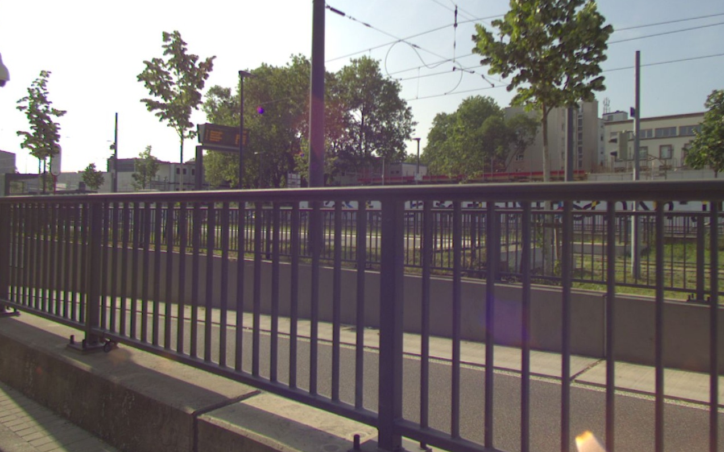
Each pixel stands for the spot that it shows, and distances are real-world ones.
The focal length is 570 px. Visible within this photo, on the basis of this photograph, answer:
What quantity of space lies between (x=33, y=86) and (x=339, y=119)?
5161cm

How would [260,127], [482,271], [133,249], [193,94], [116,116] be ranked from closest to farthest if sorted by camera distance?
[482,271]
[133,249]
[193,94]
[116,116]
[260,127]

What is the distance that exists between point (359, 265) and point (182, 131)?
7.93 meters

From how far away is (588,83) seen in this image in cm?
862

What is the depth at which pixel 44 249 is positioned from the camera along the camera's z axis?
4.27 metres

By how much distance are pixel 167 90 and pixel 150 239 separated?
442cm

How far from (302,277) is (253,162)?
4977cm

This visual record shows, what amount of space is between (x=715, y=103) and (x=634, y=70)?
11.9m

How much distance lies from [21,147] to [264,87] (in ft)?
136

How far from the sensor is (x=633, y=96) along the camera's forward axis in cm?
1163

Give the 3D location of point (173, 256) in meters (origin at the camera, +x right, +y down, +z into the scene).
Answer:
(-4.29, 0.68, 12.81)

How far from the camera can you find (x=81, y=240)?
11.9 feet

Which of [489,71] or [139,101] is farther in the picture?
[139,101]

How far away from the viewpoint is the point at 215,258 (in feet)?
38.9

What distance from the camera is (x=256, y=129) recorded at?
188 ft

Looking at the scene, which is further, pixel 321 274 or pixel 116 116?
pixel 116 116

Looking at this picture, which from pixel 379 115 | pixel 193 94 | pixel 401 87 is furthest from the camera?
pixel 401 87

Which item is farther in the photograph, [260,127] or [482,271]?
[260,127]

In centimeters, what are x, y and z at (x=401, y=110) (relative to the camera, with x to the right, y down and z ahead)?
(518, -1482, 7434)

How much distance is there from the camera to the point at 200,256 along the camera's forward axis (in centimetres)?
1219

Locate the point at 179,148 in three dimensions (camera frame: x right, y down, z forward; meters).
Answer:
(-5.04, -2.06, 15.37)

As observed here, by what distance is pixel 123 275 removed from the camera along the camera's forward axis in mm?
14501

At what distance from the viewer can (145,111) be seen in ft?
47.8
